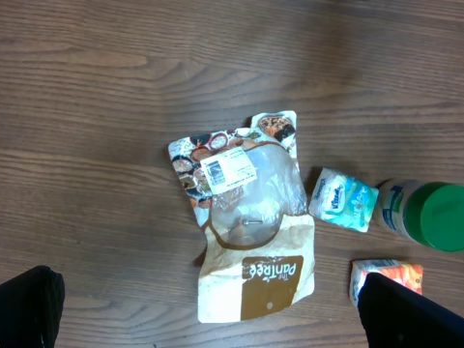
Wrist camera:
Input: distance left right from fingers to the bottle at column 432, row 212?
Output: 21.1 centimeters right.
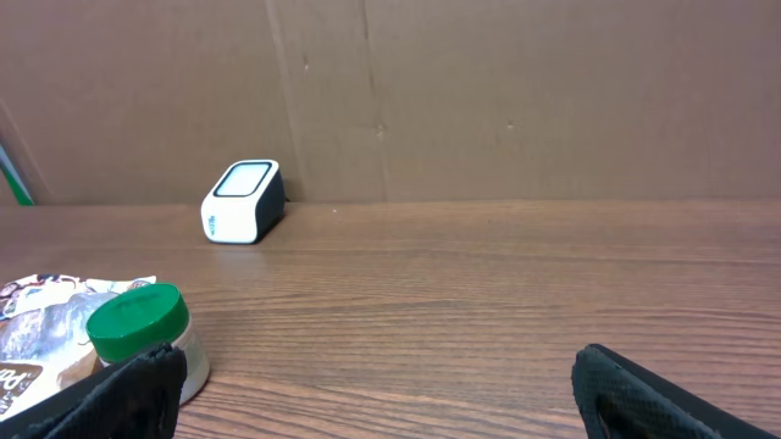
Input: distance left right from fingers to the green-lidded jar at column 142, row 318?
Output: 18.4 centimeters left.
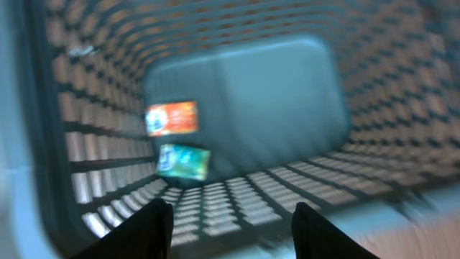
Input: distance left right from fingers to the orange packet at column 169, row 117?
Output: 9.9 centimeters left.
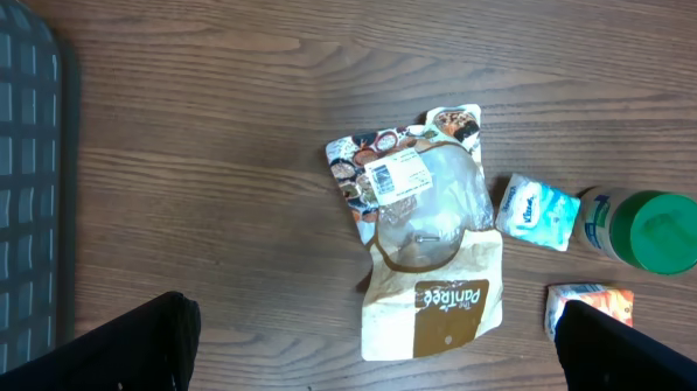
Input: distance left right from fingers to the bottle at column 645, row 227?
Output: 21.1 centimeters right.
